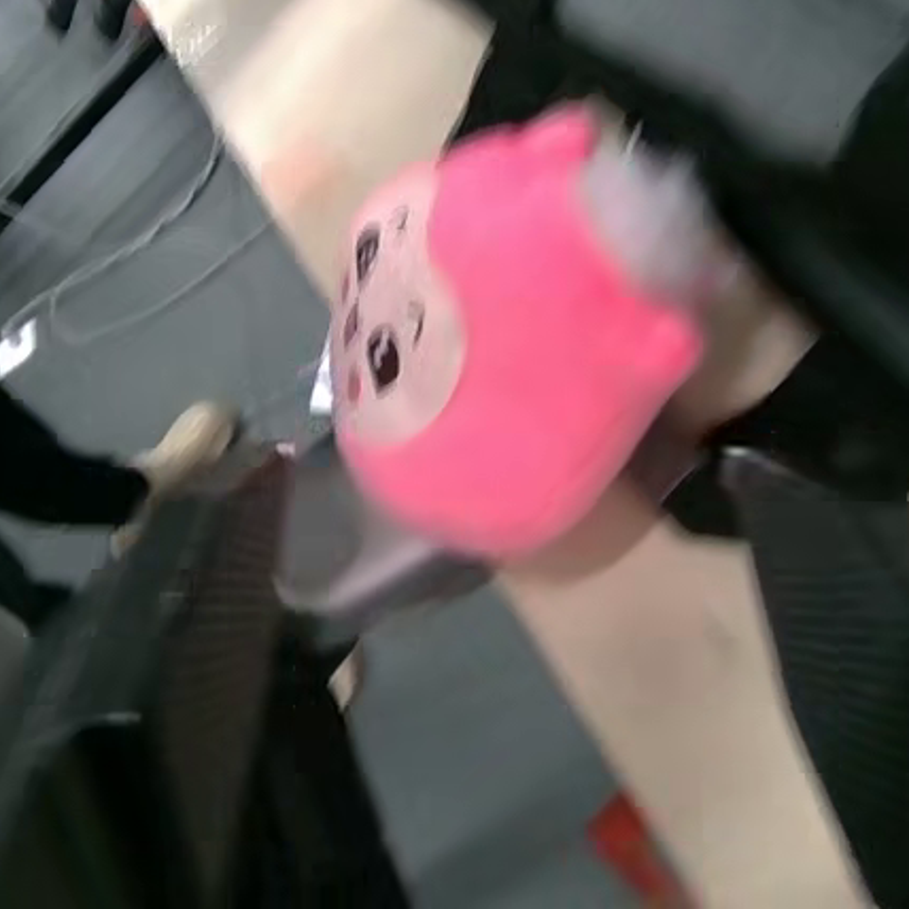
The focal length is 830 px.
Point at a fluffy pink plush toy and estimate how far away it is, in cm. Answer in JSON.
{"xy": [508, 345], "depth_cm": 15.8}
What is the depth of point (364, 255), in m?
0.195
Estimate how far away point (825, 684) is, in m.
0.080
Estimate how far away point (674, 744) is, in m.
0.154
